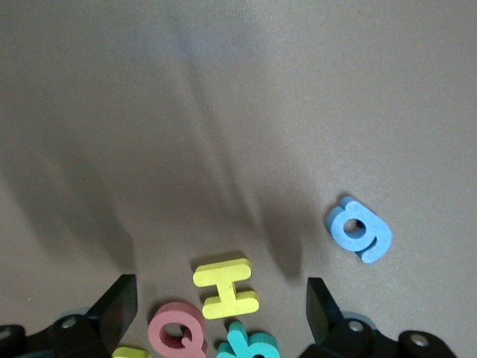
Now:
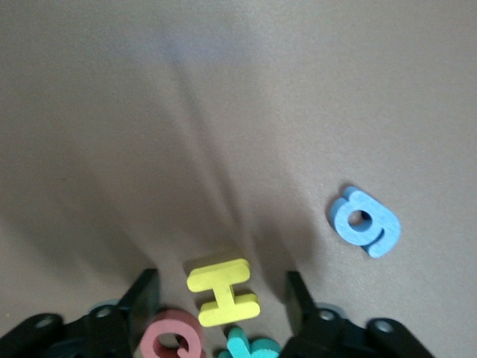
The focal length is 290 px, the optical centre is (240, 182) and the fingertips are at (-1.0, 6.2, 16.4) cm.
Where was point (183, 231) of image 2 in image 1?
[191, 230]
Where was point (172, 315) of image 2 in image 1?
[177, 306]
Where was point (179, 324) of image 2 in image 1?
[184, 315]
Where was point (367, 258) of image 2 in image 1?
[360, 263]
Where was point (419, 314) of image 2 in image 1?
[408, 317]
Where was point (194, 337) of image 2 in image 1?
[197, 328]
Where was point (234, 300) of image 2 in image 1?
[236, 296]
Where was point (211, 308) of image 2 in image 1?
[214, 302]
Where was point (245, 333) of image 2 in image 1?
[244, 326]
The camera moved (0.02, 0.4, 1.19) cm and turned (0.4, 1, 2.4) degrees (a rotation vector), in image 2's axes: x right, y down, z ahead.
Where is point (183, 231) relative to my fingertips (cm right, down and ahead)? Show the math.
In image 1: (191, 230)
Lens distortion: small
With the camera's turn undone = (191, 230) rotated by (-0.4, -1, -2.4) degrees = (188, 234)
Shift in x = 188 - 183 = 5 px, too small to triangulate
Depth by eye: about 14.5 cm
Right of the camera = (x - centre x) * depth / focal length = (183 - 240) * 14.5 / 290 = -2.9 cm
Down from the camera = (y - centre y) * depth / focal length = (231 - 182) * 14.5 / 290 = 2.5 cm
Offset = (right, down, depth) - fingertips = (-2.9, 2.5, 14.5) - (-1.0, 6.2, 16.4) = (-1.9, -3.7, -1.9) cm
Is that point where the fingertips would close? no
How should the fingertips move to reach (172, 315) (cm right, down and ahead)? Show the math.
In image 1: (177, 306)
Lens distortion: small
With the camera's turn undone = (177, 306) rotated by (-0.4, -1, -2.4) degrees = (177, 312)
Shift in x = 177 - 172 = 5 px, too small to triangulate
Depth by eye: about 14.9 cm
Right of the camera = (x - centre x) * depth / focal length = (172 - 240) * 14.9 / 290 = -3.5 cm
Down from the camera = (y - centre y) * depth / focal length = (315 - 182) * 14.9 / 290 = 6.8 cm
Offset = (right, down, depth) - fingertips = (-3.5, 6.8, 14.9) - (-1.0, 6.2, 16.4) = (-2.5, 0.6, -1.5) cm
Is that point where the fingertips would close? maybe
